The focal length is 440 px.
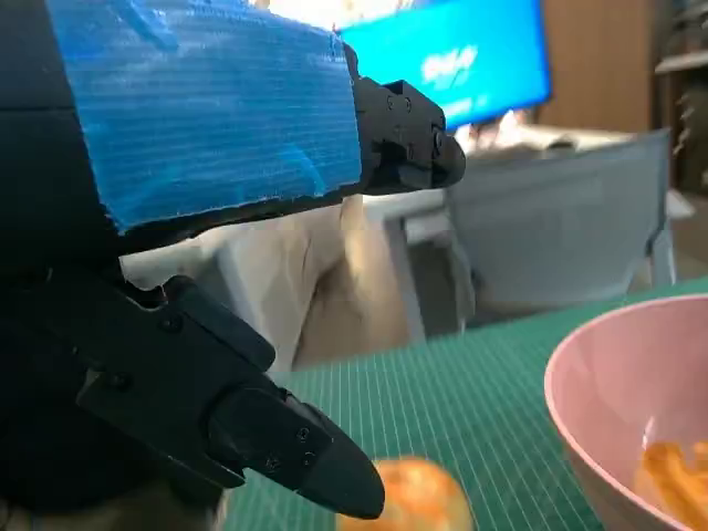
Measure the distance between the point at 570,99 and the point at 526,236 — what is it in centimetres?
266.3

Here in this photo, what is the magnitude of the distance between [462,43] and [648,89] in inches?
98.36

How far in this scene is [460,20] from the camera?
1.130 metres

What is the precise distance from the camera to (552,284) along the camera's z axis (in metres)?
1.037

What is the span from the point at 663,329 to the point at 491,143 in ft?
4.060

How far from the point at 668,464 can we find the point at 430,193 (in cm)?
97.6

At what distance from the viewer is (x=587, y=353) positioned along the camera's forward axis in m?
0.263

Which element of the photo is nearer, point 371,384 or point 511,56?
point 371,384

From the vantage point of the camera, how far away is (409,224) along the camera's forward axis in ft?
3.889

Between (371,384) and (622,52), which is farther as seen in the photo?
(622,52)

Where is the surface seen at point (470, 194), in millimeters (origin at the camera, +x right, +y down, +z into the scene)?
(270, -169, 994)

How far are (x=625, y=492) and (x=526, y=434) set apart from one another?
0.584ft

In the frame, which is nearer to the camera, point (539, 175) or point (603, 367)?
point (603, 367)

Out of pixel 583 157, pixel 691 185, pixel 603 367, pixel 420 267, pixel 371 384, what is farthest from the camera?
pixel 691 185

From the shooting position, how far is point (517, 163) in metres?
0.946

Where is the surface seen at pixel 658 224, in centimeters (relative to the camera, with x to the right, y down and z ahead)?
(64.7, -9.3, 90.9)

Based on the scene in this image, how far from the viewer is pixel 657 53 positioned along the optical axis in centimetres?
280.0

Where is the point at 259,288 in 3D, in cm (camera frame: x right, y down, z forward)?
(-36.1, 7.8, 168.0)

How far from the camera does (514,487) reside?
282mm

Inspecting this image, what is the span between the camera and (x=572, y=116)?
3.150 meters

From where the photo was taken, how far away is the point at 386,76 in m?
1.148

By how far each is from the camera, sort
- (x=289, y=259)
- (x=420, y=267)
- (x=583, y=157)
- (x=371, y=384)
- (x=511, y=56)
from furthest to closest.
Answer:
(x=289, y=259), (x=420, y=267), (x=511, y=56), (x=583, y=157), (x=371, y=384)

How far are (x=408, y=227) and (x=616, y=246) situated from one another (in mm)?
494
